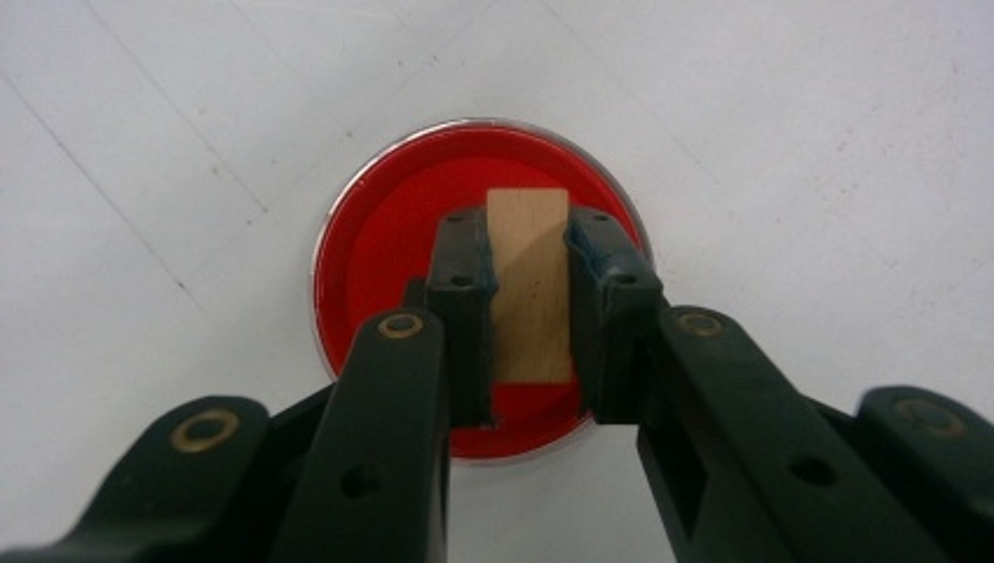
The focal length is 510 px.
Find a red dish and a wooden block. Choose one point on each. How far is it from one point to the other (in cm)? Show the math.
Red dish: pixel (430, 177), depth ≈ 11.8 cm
Wooden block: pixel (526, 212), depth ≈ 10.1 cm
Gap across the image ≈ 2.4 cm
Depth gap = 11.8 − 10.1 = 1.7 cm
Total distance = √(gap across the image² + depth gap²) = √(2.4² + 1.7²) = 2.9 cm
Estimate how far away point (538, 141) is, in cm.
11.5
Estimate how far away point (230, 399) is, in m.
0.065
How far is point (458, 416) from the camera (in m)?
0.086
